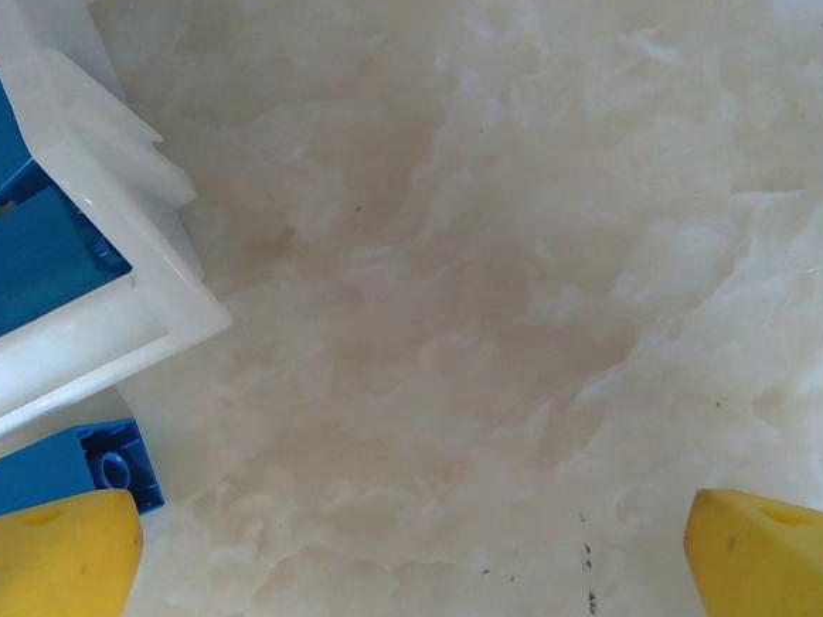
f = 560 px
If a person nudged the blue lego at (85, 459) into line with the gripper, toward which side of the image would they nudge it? Right
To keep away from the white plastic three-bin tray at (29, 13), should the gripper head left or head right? Right
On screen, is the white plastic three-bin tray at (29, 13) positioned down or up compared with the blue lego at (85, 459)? Up
